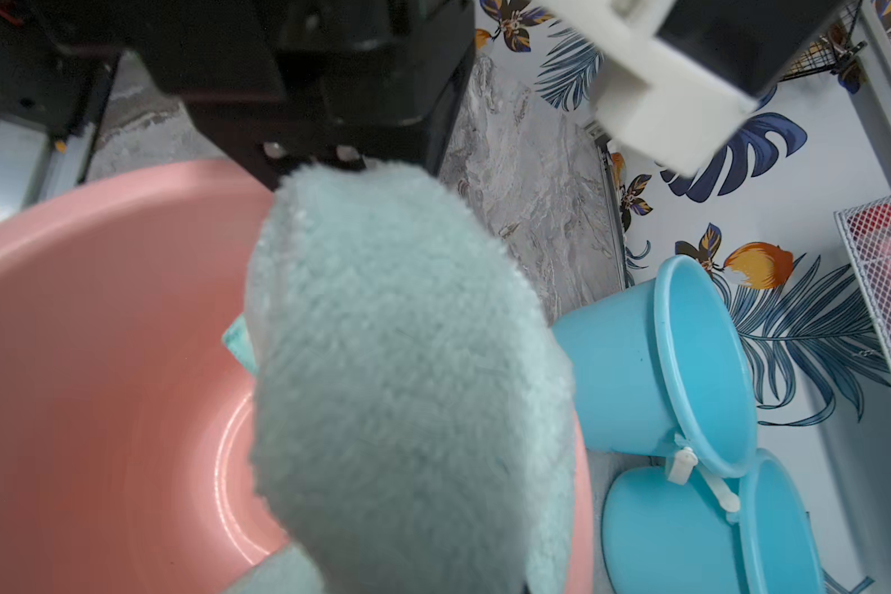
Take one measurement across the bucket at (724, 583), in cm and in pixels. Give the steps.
Real span ≈ 24.6 cm
Edges: (609, 575), (814, 544)
Apparent span = √((814 − 609)² + (575 − 544)²) = 207 px
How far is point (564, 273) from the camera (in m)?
0.638
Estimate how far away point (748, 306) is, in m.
0.604
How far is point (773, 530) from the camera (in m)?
0.470
